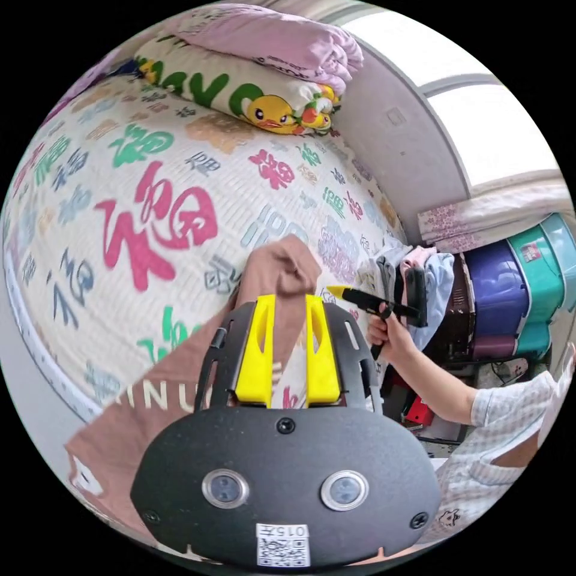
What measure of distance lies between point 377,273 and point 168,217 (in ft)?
1.355

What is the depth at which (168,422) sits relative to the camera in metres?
0.135

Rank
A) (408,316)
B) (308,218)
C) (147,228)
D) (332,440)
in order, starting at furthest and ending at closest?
(308,218) → (408,316) → (147,228) → (332,440)

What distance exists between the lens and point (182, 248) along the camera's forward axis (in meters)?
0.185

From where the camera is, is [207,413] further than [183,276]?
No

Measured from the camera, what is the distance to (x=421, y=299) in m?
0.240

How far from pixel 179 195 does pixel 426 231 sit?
978 mm

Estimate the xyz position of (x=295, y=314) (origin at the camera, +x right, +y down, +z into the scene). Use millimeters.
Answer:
(6, 33, 265)

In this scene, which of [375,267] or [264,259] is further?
[375,267]

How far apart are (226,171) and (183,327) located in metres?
0.260

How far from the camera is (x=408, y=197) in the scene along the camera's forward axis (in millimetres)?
658

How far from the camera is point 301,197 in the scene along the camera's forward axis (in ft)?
1.093

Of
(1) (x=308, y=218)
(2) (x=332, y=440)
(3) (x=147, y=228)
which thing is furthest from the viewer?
(1) (x=308, y=218)

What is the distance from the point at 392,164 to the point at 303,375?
3.052 ft

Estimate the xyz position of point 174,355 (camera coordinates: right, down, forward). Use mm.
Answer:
(-137, 72, 160)

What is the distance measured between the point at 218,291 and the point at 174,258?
7.2 cm

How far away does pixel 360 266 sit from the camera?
41.7 cm

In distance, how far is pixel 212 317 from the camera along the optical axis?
0.643 ft

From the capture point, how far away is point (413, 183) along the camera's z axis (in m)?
0.585

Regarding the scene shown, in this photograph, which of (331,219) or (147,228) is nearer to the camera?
(147,228)

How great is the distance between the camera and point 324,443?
4.0 centimetres

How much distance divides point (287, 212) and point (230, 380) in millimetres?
304

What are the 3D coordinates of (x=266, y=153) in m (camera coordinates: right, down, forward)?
(-0.057, -0.312, 0.296)
